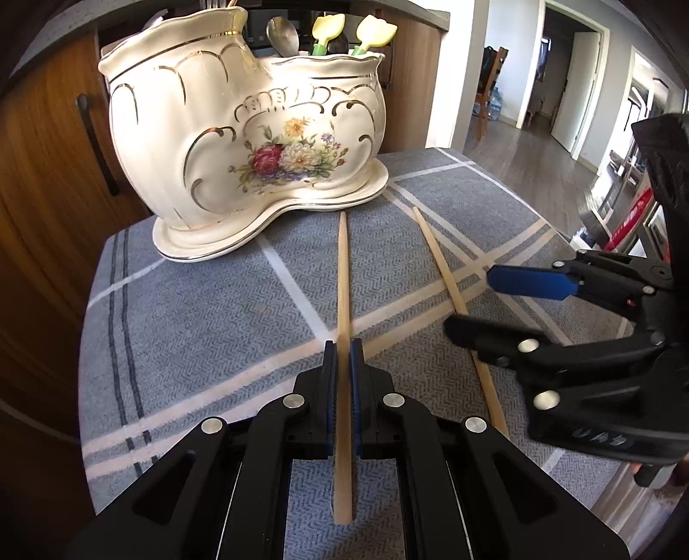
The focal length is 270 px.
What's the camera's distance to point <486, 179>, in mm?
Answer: 249
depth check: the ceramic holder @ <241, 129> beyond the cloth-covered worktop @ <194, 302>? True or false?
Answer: False
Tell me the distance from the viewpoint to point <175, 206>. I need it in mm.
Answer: 117
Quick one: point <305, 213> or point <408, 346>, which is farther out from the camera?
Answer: point <305, 213>
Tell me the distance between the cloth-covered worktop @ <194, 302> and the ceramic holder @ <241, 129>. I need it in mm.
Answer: 105
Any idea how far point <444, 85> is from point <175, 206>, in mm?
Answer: 1072
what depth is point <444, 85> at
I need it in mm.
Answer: 751
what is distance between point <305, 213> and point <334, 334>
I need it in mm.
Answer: 103
